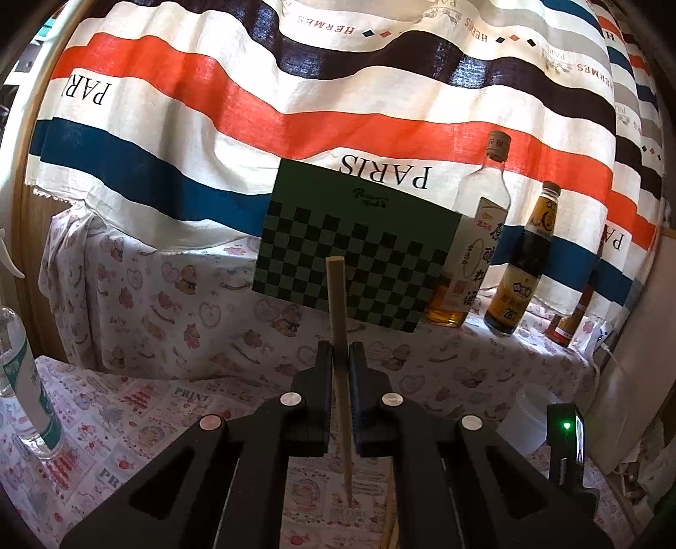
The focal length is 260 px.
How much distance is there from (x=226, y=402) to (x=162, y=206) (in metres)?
0.251

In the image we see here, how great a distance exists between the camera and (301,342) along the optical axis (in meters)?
0.285

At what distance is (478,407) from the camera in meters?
0.333

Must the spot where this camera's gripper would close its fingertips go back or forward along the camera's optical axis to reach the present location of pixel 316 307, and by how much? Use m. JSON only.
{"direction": "forward", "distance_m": 0.127}

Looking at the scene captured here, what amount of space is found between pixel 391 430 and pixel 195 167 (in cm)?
30.5

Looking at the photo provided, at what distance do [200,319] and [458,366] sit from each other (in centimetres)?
33.5

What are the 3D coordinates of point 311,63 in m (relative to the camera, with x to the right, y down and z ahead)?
(-0.035, -0.301, 0.262)

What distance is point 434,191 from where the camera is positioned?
0.312m

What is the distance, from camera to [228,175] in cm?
26.7

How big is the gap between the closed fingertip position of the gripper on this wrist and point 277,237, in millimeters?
138

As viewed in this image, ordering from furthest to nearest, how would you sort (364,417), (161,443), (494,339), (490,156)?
(494,339)
(490,156)
(161,443)
(364,417)

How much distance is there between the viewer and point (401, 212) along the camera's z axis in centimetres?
22.1

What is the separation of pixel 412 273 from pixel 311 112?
0.729 feet

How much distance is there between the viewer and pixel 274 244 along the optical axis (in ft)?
0.772

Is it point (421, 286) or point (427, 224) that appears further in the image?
point (421, 286)

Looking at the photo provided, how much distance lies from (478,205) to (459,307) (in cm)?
12.7

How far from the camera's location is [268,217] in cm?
22.6

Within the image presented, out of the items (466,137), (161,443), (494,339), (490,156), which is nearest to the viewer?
(161,443)

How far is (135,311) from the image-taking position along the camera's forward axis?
0.290 m

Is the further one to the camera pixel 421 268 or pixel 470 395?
pixel 470 395

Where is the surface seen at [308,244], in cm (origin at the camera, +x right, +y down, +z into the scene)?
(-2.6, -3.4, 23.4)

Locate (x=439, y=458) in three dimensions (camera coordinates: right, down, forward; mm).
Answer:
(26, 45, 51)

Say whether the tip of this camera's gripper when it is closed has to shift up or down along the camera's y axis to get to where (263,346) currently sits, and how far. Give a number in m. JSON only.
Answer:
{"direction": "down", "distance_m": 0.040}

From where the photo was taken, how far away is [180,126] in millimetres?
220

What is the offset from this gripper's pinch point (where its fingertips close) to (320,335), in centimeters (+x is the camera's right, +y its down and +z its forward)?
(-1.8, 2.4, 15.1)

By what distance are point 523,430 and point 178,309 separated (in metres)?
0.487

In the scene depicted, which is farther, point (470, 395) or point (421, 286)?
point (470, 395)
